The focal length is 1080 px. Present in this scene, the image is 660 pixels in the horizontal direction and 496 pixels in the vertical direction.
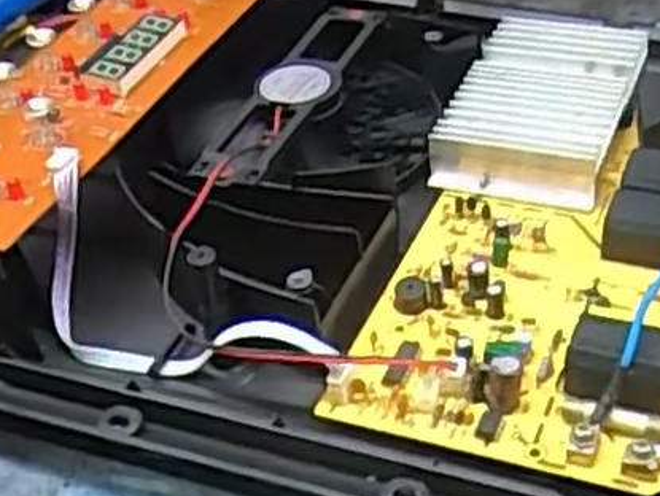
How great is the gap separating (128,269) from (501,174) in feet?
0.508

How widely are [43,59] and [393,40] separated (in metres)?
0.161

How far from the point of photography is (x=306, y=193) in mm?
423

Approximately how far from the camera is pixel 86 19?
1.623ft

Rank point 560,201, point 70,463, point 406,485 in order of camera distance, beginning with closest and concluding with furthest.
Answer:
1. point 406,485
2. point 70,463
3. point 560,201

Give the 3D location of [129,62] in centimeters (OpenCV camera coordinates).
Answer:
(-8.4, -7.8, 46.2)

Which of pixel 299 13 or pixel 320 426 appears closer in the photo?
pixel 320 426

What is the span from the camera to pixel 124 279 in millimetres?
435

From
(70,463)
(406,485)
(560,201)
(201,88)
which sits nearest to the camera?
(406,485)

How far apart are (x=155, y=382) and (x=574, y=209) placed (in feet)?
0.577

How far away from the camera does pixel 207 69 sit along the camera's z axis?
1.597 feet

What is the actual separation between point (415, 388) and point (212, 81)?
19.6cm

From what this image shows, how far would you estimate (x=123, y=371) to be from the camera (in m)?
0.395

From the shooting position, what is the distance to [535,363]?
36.0 cm

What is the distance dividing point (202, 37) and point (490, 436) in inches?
9.41

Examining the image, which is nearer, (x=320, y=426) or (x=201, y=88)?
(x=320, y=426)

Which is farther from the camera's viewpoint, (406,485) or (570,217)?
(570,217)

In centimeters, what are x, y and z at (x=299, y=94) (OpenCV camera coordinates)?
(-1.3, -6.7, 47.2)

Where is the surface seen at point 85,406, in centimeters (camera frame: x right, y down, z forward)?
(-8.3, 5.4, 37.8)

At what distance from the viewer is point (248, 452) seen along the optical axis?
0.353m

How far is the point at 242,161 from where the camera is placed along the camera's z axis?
0.434 m

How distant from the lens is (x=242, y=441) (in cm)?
35.7

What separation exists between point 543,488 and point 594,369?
41 millimetres
